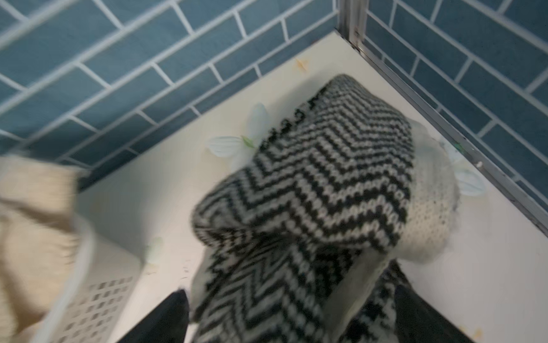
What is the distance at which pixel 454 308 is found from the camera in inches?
7.65

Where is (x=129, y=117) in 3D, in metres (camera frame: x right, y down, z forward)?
(-0.212, -0.073, 0.324)

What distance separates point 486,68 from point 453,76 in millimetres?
40

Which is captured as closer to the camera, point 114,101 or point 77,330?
point 77,330

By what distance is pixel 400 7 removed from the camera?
0.285m

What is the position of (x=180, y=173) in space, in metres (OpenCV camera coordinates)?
(-0.142, 0.003, 0.332)

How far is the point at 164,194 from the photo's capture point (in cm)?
32.4

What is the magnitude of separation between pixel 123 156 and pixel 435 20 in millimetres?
483

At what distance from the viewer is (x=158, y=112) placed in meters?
0.337

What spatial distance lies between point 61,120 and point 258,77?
274mm

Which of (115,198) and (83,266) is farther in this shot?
(115,198)

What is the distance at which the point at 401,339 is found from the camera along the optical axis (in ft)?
0.277

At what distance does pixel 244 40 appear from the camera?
314mm

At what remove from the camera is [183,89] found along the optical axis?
12.92 inches

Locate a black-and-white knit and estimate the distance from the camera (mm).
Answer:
[323,176], 105 mm

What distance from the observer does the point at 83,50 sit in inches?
9.51

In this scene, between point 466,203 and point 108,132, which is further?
point 108,132

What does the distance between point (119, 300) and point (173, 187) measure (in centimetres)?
14.0
